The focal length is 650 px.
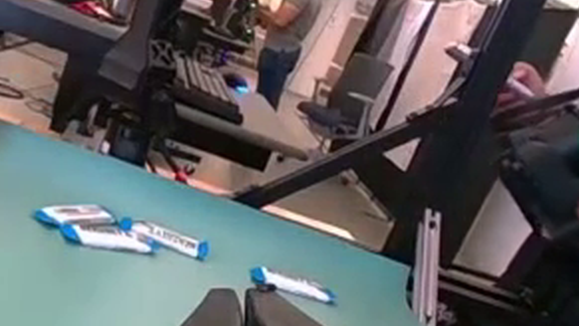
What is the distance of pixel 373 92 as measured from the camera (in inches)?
206.56

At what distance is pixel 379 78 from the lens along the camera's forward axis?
529.2 cm

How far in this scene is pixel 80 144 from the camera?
87.3 cm

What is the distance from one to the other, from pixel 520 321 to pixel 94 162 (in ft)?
1.902

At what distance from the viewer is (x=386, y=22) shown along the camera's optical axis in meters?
5.299

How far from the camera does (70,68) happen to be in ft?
3.370

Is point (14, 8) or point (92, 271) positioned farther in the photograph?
point (14, 8)

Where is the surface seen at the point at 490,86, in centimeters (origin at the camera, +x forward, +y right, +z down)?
(84.2, 23.9, -9.2)

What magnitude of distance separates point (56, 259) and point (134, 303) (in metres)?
0.080

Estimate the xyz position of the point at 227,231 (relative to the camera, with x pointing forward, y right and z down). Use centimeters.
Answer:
(77.2, -7.6, 8.3)

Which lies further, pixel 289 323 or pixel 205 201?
pixel 205 201

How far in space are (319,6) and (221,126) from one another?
171.37 inches

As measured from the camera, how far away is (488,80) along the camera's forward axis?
83.9cm

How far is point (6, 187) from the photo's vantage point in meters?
0.622

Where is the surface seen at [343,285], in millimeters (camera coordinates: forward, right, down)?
(767, 60, 144)

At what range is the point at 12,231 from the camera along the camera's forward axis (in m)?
0.540

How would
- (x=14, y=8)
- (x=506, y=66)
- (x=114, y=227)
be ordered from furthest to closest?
1. (x=14, y=8)
2. (x=506, y=66)
3. (x=114, y=227)

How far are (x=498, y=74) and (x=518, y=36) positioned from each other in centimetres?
4.8

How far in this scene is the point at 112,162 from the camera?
0.830 meters

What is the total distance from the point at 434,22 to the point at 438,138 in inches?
176.17

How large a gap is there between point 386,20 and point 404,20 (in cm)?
13.6

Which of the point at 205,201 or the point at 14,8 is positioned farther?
the point at 14,8

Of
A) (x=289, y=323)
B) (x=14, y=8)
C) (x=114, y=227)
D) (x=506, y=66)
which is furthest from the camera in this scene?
(x=14, y=8)
